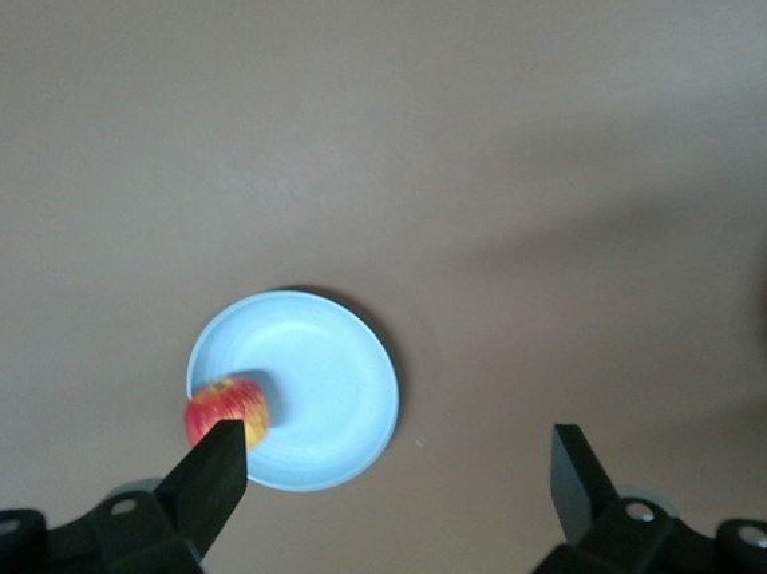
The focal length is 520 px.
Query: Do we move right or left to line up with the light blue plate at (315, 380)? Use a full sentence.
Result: The lateral correction needed for the light blue plate at (315, 380) is to the left.
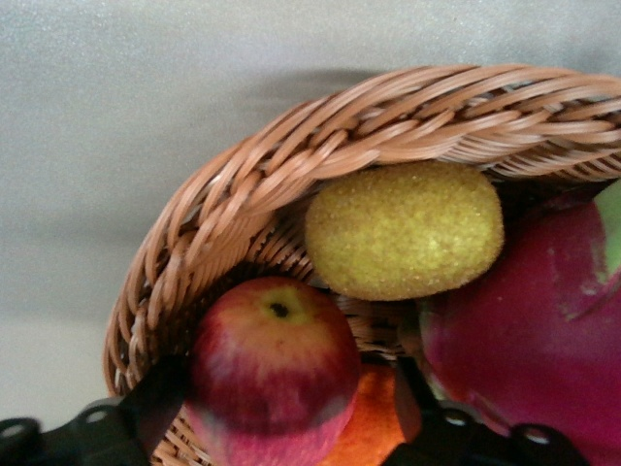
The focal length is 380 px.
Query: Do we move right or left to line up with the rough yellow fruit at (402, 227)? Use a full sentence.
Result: The lateral correction needed for the rough yellow fruit at (402, 227) is to the right.
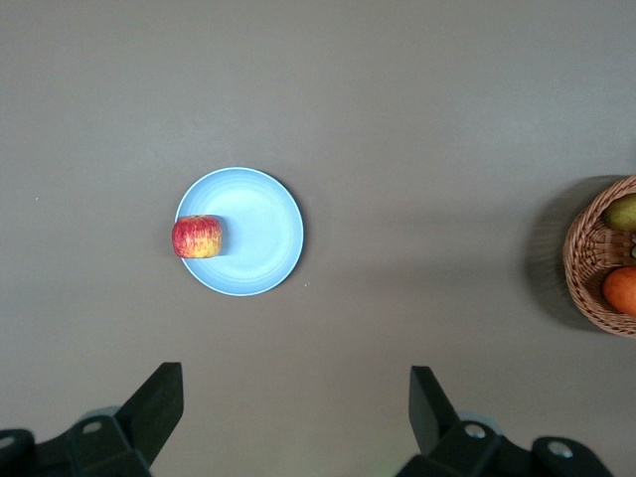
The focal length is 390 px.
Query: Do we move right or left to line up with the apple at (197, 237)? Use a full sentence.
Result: The lateral correction needed for the apple at (197, 237) is to the left.
